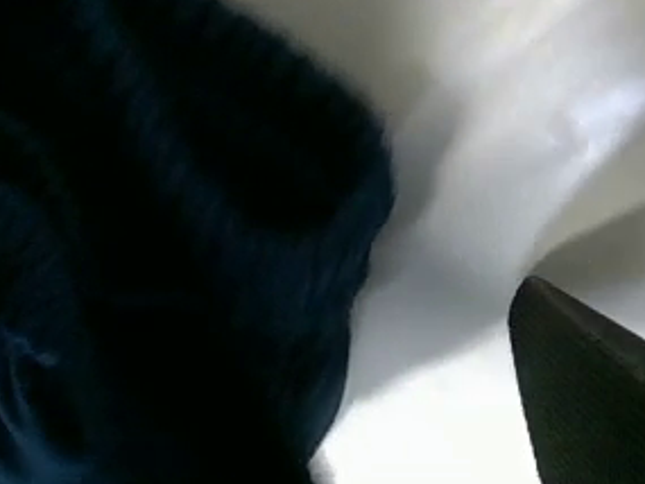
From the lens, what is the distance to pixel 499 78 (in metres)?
0.127

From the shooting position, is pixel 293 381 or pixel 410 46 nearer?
pixel 410 46

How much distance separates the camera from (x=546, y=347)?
0.136 metres

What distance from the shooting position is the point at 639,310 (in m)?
0.147

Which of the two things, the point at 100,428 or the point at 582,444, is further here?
the point at 100,428

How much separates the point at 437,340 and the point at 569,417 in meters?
0.050

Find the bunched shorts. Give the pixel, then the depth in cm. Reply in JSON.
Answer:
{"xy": [150, 211], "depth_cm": 14.1}

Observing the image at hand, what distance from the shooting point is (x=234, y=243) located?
0.453ft

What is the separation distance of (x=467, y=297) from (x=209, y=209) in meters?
0.053

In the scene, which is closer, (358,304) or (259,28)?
(259,28)

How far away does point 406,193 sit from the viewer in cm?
15.1

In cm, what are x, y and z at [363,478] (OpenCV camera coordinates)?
(1.0, 5.8, 22.5)

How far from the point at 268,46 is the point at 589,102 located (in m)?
0.049

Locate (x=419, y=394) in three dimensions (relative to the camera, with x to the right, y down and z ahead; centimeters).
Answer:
(2.0, 3.2, 19.0)

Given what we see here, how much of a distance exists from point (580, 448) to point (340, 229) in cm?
4.7

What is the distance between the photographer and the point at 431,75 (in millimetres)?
132

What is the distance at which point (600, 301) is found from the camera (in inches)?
5.90

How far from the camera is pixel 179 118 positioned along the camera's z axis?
0.139 metres
